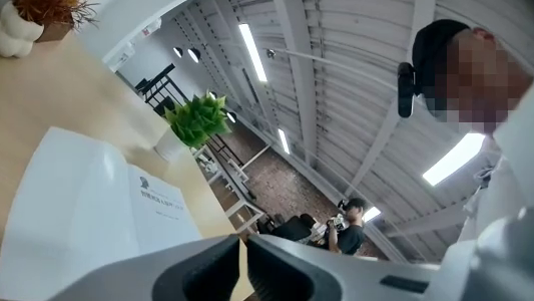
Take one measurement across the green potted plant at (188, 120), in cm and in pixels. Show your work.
Real size ≈ 16.3 cm
Edge pixels: (181, 105), (201, 146)
Apparent size = sqrt((201 - 181)^2 + (146 - 105)^2) = 46 px
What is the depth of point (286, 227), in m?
2.397
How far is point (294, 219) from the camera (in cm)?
249.1
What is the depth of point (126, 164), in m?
0.266
